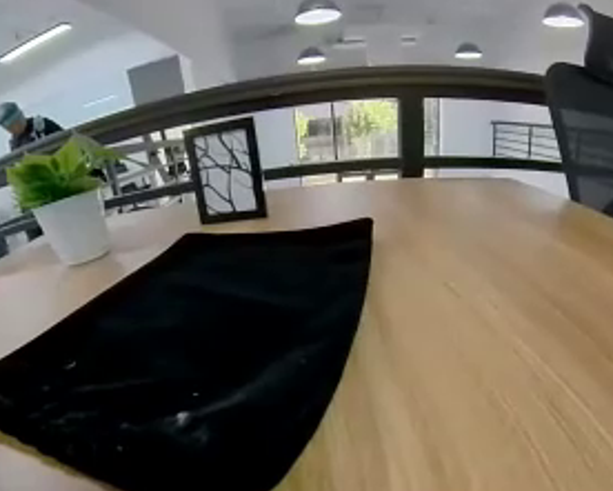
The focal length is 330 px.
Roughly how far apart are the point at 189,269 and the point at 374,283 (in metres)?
0.179

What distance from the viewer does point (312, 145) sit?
656.5 centimetres

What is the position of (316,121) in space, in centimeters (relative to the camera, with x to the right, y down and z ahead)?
(22.2, -229.1, 639.1)

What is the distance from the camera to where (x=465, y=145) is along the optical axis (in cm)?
633.0

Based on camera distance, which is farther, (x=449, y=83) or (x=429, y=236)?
(x=449, y=83)

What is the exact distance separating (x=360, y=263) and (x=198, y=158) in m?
0.329

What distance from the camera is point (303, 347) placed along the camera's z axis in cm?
18.0

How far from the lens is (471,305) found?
236 mm

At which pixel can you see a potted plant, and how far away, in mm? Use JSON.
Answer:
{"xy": [72, 205], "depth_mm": 393}

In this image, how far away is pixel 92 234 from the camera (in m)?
0.423

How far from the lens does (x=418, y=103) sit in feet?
2.779

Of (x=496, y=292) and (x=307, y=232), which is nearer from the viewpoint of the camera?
(x=496, y=292)

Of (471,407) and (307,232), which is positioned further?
(307,232)

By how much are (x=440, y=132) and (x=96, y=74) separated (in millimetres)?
5706

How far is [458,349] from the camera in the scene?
0.188 m

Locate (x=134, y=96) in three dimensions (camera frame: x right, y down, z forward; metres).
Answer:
(-2.379, -2.314, 4.549)

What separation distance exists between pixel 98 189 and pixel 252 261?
0.280m

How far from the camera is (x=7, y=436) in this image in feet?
0.384
